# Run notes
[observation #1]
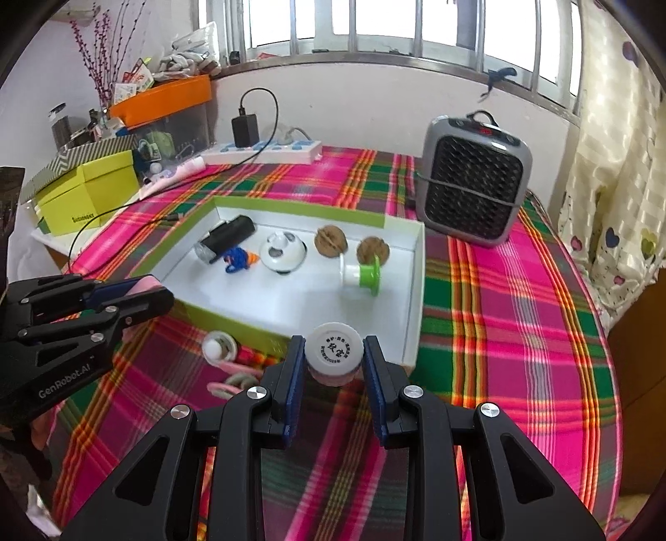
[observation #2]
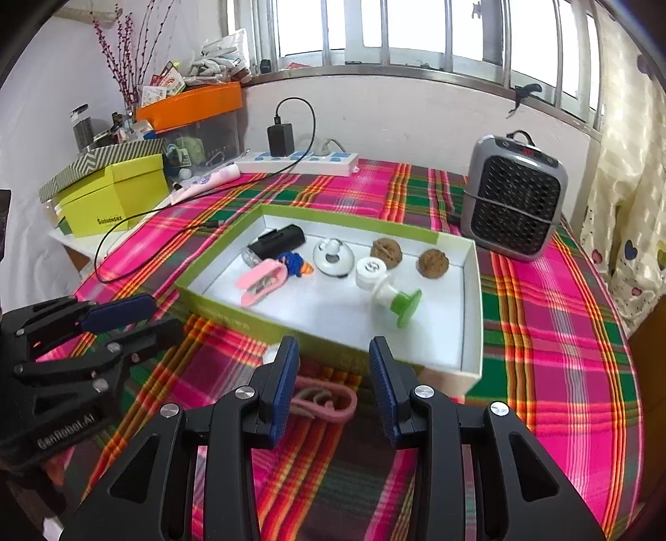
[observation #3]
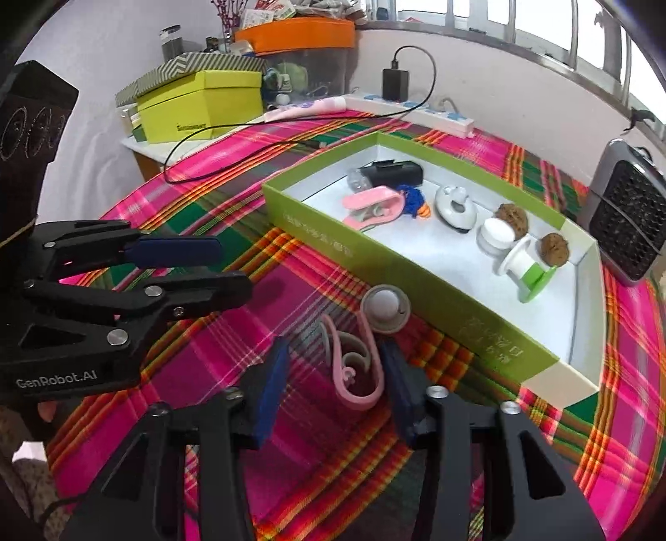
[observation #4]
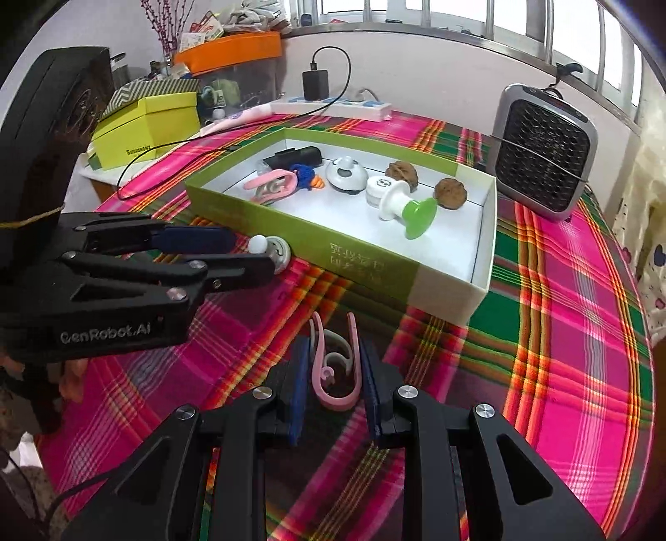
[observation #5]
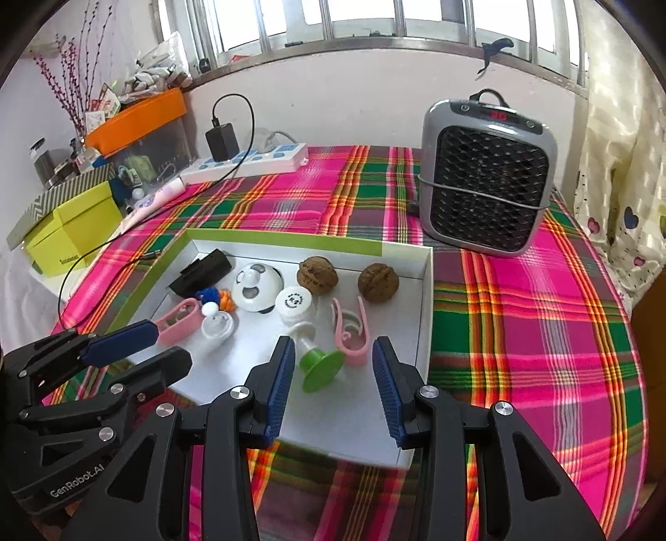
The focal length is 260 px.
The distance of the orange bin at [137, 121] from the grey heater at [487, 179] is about 58.3 cm.
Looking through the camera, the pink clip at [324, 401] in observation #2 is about 14.7 cm away.
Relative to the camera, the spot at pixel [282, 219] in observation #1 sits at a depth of 26.6 cm.
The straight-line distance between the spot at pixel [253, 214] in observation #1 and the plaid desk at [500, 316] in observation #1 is 27.2 cm.
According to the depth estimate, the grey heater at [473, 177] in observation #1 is 20.7 cm from the camera.
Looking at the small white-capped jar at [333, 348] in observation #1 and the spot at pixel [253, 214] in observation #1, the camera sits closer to the small white-capped jar at [333, 348] in observation #1.
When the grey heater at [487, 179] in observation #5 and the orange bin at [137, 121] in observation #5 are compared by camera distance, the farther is the orange bin.
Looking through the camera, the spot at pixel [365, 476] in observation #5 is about 11.0 cm away.
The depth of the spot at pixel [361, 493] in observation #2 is 10.8 cm.
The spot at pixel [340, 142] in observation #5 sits 48.6 cm from the camera.
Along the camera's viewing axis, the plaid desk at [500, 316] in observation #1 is 19.1 cm out.
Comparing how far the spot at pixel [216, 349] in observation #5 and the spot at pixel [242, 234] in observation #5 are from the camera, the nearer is the spot at pixel [216, 349] in observation #5.
